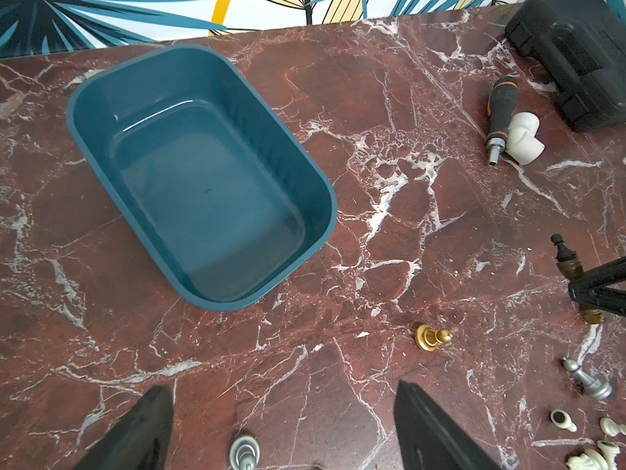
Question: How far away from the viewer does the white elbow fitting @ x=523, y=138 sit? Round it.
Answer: Roughly 0.45 metres from the viewpoint.

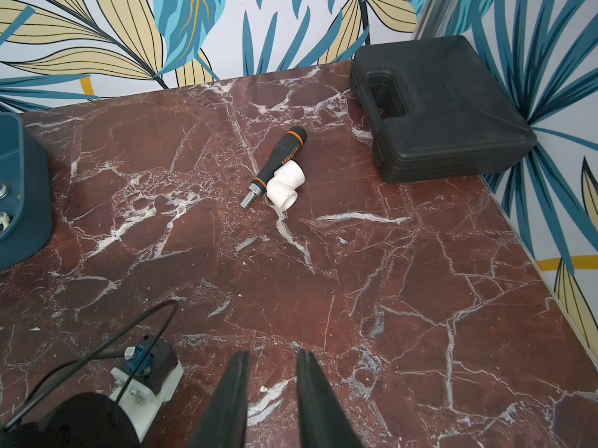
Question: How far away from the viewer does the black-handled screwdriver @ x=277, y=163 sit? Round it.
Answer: Roughly 0.38 metres from the viewpoint.

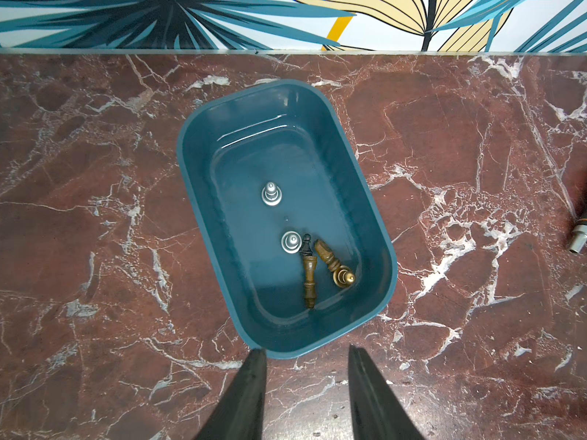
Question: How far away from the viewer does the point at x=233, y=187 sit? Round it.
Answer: Roughly 0.30 metres from the viewpoint.

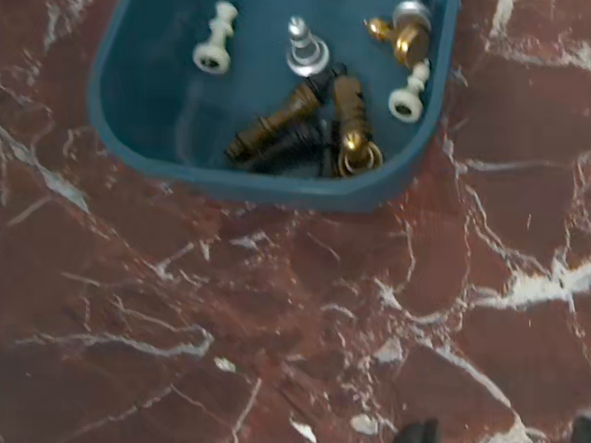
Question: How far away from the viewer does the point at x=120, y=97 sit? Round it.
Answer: Roughly 0.33 metres from the viewpoint.

